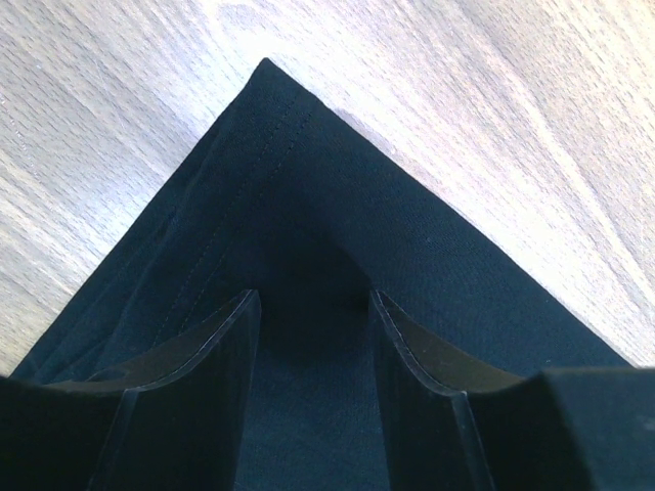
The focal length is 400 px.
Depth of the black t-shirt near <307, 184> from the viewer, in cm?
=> 14.8cm
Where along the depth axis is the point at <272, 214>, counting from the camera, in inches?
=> 5.9in
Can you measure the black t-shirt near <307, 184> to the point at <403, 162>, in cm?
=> 3.7cm
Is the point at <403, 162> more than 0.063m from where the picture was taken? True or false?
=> True
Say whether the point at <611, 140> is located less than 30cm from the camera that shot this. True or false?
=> True
